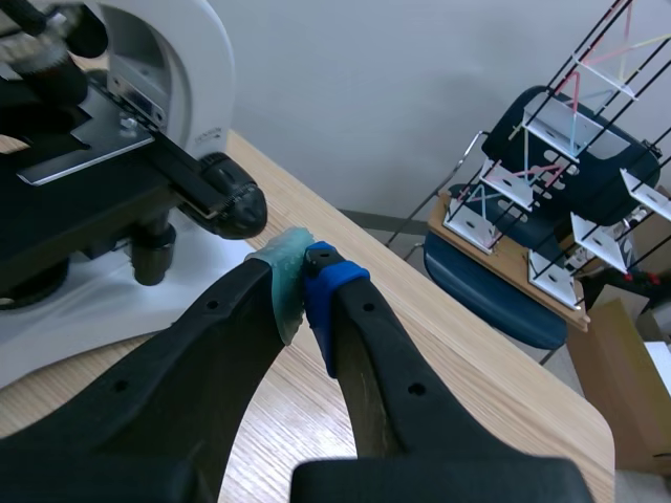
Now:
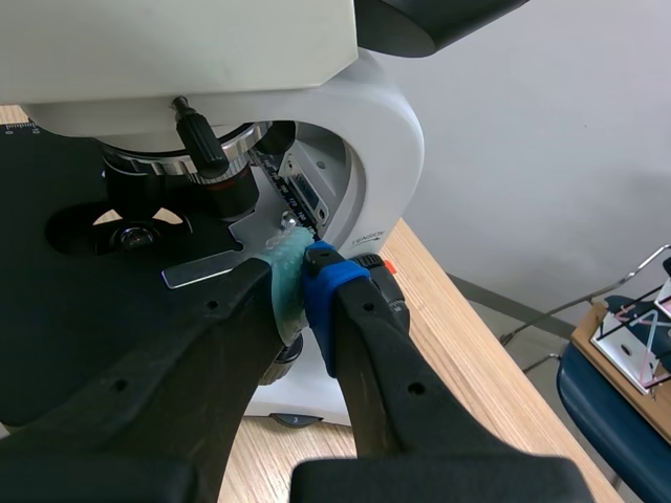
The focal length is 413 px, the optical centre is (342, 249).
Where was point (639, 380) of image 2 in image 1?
[483, 244]
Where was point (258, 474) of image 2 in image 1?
hidden
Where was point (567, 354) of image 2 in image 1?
[428, 240]
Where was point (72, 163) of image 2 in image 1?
out of view
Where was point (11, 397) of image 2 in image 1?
out of view
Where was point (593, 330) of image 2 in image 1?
[444, 215]
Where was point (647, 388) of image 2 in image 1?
[490, 248]
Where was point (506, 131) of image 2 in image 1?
[331, 56]
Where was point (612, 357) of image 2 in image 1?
[462, 233]
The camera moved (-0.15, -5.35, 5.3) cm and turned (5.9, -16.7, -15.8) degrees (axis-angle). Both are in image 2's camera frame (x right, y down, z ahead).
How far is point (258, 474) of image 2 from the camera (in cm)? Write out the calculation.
Same point in image 1: hidden, so can't triangulate
Depth by eye: about 30.4 cm
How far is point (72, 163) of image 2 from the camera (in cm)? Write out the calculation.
Same point in image 1: out of view, so can't triangulate
Depth by eye: about 18.7 cm
